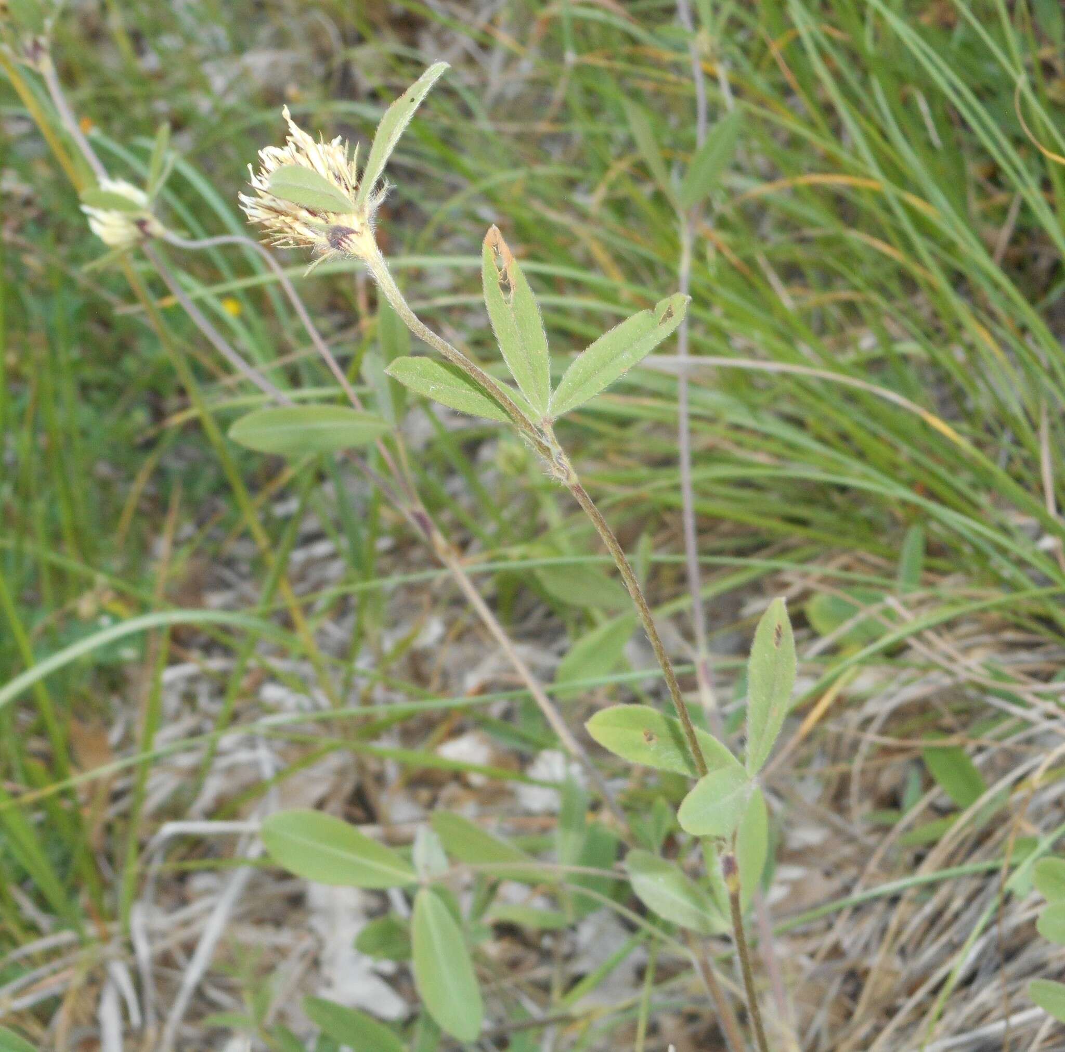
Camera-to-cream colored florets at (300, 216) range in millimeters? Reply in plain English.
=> In camera coordinates, the cream colored florets at (300, 216) have a depth of 250 millimeters.
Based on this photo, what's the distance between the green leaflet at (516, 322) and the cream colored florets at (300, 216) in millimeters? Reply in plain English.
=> distance from the green leaflet at (516, 322) to the cream colored florets at (300, 216) is roughly 34 millimeters
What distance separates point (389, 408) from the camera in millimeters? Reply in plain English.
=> Along the camera's viewing axis, point (389, 408) is 368 millimeters out.
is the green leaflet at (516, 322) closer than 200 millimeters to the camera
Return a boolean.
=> False
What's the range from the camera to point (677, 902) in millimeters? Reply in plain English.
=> Point (677, 902) sits 322 millimeters from the camera.
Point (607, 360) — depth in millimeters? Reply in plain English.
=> Point (607, 360) sits 260 millimeters from the camera.
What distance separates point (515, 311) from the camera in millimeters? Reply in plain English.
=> Point (515, 311) lies at roughly 257 millimeters from the camera.
